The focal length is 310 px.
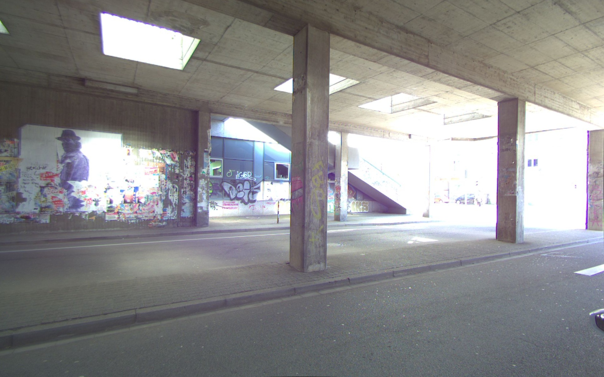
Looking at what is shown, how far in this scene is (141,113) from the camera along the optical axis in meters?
11.3

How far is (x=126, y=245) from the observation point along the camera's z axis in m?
7.95

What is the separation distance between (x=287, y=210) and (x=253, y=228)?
21.6 feet

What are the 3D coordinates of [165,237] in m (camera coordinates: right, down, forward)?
(-4.31, 1.39, 9.65)

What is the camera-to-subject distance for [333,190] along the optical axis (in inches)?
640

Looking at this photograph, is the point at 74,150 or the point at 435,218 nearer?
the point at 74,150

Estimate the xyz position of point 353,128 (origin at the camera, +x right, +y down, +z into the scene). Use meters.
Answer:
(2.57, -3.17, 16.34)

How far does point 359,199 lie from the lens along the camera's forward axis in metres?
21.4

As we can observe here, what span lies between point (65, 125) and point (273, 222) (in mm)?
8112

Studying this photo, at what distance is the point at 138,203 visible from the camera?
11.3 m

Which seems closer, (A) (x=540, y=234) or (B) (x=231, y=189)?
(A) (x=540, y=234)

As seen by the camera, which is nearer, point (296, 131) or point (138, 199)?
point (296, 131)

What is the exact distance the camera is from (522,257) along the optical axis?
710 centimetres

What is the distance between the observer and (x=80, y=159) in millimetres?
10393

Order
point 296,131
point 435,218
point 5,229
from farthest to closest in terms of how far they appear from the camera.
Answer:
point 435,218 → point 5,229 → point 296,131

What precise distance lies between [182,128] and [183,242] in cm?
533

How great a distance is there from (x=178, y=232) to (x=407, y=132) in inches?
549

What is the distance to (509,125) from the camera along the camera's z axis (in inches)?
355

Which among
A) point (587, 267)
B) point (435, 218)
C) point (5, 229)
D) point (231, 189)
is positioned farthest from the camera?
point (435, 218)

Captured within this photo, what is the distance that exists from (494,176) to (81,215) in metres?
13.5

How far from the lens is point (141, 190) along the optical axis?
448 inches

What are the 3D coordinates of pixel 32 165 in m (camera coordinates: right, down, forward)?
(-8.59, -0.78, 9.78)

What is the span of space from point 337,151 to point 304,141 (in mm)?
10962
